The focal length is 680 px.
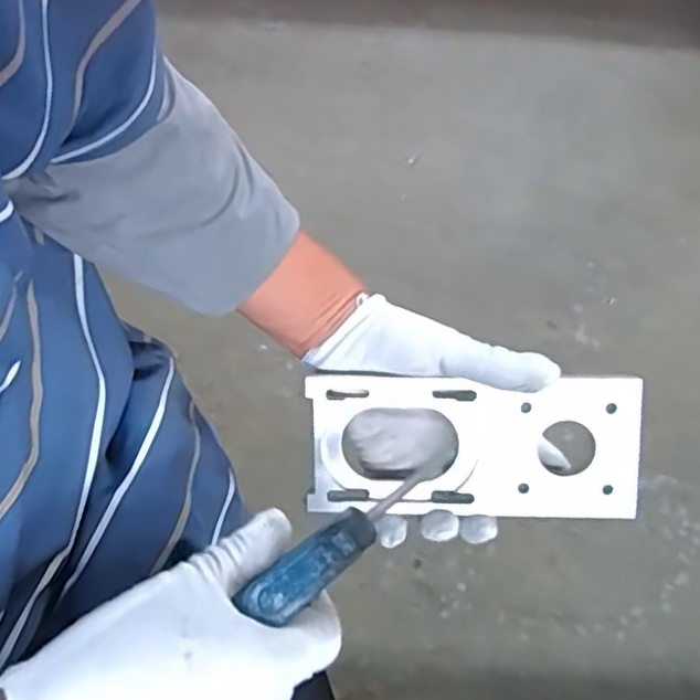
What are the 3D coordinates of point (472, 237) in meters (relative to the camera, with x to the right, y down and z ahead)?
(0.204, -0.188, 1.134)

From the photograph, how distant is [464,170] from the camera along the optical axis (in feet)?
3.787

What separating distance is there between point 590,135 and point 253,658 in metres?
1.140

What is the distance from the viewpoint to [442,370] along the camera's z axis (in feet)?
1.316

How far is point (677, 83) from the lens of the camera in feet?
4.003

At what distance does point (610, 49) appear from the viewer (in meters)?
1.255

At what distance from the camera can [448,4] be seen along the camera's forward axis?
1323mm

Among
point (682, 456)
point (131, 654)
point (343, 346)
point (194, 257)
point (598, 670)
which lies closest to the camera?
point (131, 654)

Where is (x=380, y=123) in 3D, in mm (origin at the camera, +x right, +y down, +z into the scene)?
(52, -391, 1167)

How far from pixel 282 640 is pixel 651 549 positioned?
81.9cm

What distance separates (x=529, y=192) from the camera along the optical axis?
1140 millimetres

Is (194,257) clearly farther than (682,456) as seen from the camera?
No

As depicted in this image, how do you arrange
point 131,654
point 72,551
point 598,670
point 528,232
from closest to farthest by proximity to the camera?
point 131,654 → point 72,551 → point 598,670 → point 528,232

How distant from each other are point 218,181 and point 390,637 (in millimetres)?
729

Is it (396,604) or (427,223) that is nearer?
(396,604)

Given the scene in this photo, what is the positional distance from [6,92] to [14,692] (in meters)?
0.205

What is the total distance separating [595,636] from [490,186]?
70.9cm

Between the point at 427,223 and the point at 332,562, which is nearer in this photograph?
the point at 332,562

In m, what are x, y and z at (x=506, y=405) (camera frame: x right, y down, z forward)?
(0.093, 0.033, 0.404)

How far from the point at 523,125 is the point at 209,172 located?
95.2 cm

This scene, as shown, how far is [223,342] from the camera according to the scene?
1.034 meters

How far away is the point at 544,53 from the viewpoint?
1.230 meters

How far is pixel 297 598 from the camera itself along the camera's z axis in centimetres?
27.9
